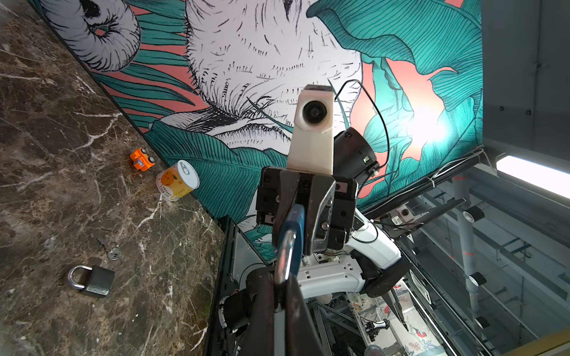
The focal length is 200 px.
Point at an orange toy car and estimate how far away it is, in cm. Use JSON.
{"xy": [142, 159], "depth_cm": 42.8}
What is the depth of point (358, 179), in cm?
27.4
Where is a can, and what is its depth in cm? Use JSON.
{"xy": [177, 180], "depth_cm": 46.0}
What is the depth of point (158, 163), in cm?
51.1
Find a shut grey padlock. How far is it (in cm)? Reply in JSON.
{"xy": [92, 280], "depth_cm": 25.7}
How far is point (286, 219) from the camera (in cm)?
12.3
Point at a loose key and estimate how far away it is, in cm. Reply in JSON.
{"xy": [107, 246], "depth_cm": 30.5}
